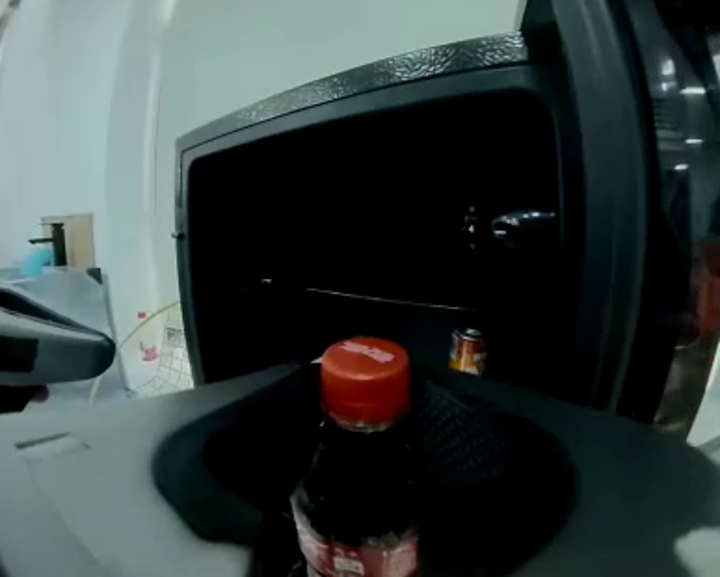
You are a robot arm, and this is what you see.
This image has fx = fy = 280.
(1) Camera-to-point at <479, 334> range? Round it.
Solution: It's roughly 0.40 m from the lens.
(2) More than 0.4 m between the camera and the point at <253, 62>? True or false?
Solution: True
(3) Give the depth of the point at <160, 56> relative to the camera. Round it.
Solution: Its depth is about 0.85 m.
(4) How far away from the viewer does the point at <293, 92> sit? Round it.
Solution: Its depth is about 0.17 m.
(5) Depth-wise, the point at <129, 285> or the point at <456, 354>: which comes first?
Solution: The point at <456, 354>, it seems.
(6) Quick check: how far is the point at <129, 285> from the point at <253, 62>? Round it.
Solution: 0.99 m
